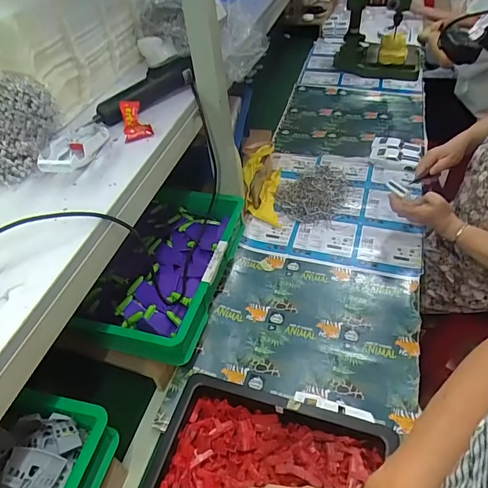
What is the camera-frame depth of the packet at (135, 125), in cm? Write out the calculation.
Edge pixels: (133, 100), (140, 140)
Real size across the view ≈ 6.2 cm
Size in pixels = √((140 − 133)² + (140 − 100)²) = 41 px
Focal length ≈ 410 px
Distance from the camera = focal length × real size ÷ size in pixels = 410 × 6.2 ÷ 41 = 62.0 cm
